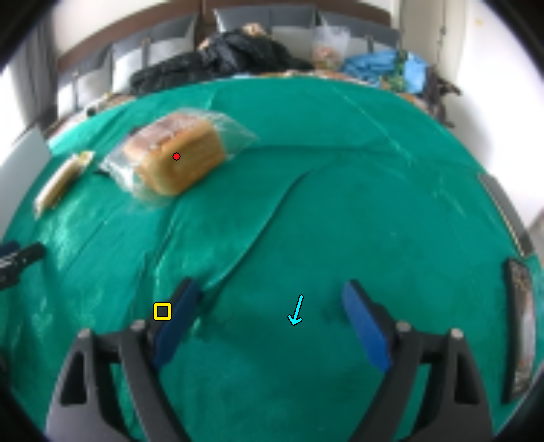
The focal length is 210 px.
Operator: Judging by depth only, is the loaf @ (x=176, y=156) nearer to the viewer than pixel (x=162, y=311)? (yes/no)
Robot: no
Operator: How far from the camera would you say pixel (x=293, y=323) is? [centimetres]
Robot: ~10.5 centimetres
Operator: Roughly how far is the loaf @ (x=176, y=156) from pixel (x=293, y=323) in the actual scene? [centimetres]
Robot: ~13.9 centimetres
